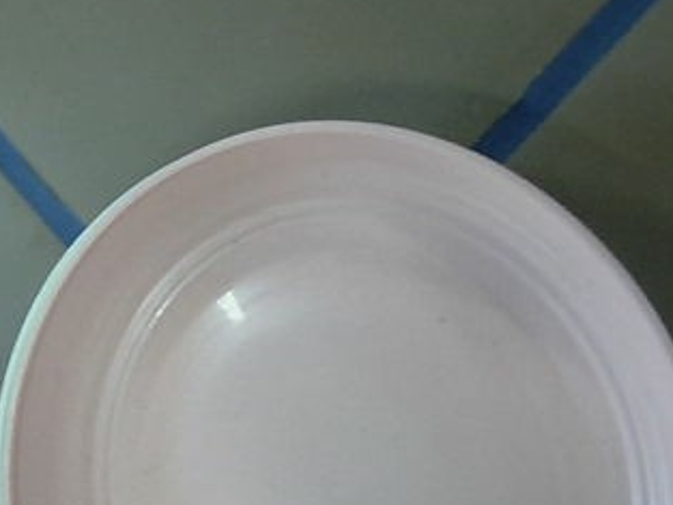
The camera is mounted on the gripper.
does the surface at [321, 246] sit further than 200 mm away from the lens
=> Yes
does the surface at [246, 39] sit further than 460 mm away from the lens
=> No
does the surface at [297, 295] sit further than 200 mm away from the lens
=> Yes
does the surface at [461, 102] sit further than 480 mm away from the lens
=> No
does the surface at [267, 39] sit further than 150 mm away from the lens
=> Yes
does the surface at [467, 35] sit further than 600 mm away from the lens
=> No
